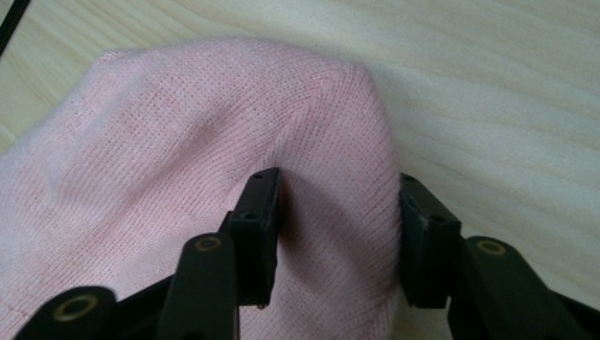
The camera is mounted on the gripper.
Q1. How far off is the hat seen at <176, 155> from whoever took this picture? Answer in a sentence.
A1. The depth is 11.7 centimeters.

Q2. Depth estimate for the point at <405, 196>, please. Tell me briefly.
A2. 8.3 centimeters, roughly.

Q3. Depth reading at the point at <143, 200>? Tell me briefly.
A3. Roughly 12.8 centimeters.

